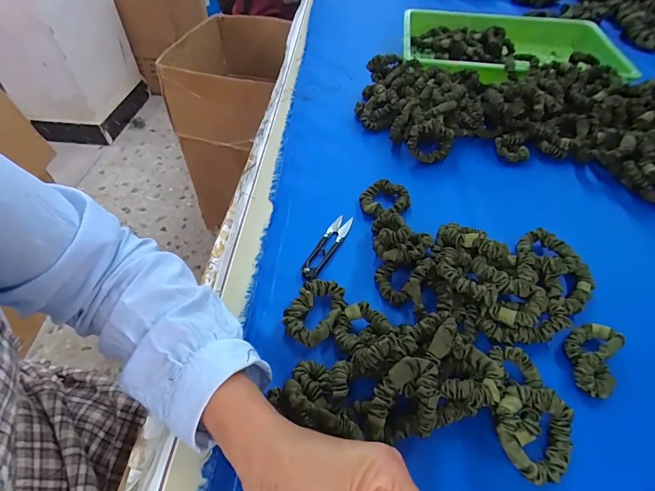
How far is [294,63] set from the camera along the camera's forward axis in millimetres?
736

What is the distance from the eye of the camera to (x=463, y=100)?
57.0cm

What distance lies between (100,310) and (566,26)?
96.5 cm

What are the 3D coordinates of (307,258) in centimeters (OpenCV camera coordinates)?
(-2.2, 1.4, 40.1)

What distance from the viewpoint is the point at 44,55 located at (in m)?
1.367

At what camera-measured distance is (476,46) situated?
710 millimetres

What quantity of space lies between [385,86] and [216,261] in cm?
39.7

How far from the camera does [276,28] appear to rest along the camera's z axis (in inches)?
43.67

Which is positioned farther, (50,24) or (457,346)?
(50,24)

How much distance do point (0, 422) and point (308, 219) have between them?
313 millimetres

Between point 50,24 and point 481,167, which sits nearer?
point 481,167

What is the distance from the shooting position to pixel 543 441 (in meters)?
0.276

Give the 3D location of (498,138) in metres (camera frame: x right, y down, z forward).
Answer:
(0.246, -0.153, 0.526)

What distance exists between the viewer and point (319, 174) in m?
0.504

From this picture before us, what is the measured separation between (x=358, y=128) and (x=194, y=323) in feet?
1.363

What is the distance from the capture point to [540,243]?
408 mm

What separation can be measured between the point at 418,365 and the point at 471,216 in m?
0.289

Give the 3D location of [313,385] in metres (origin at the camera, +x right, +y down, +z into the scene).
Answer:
(-0.011, 0.111, 0.289)

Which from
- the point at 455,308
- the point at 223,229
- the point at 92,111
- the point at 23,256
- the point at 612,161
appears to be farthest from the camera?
the point at 92,111

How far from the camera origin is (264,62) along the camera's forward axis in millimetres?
1225

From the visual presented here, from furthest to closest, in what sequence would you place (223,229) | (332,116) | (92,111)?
1. (92,111)
2. (332,116)
3. (223,229)

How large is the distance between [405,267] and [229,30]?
1.154 metres

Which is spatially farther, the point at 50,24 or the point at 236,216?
the point at 50,24
